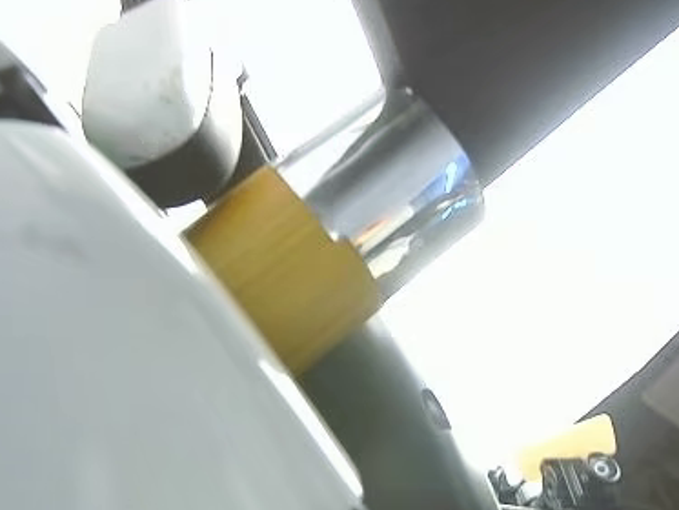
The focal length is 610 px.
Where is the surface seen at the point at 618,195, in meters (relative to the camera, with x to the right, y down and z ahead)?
(0.244, -0.052, 0.520)

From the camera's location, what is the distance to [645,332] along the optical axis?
2.178ft

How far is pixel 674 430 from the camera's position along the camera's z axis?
172.4cm

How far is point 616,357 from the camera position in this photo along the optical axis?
662 mm

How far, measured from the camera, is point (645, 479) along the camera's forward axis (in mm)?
1732

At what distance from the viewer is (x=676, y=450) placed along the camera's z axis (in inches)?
68.01

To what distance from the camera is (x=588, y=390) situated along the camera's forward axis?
2.184ft

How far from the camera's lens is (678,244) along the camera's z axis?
604 millimetres

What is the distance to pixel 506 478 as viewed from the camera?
0.386 m

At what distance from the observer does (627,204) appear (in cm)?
53.1
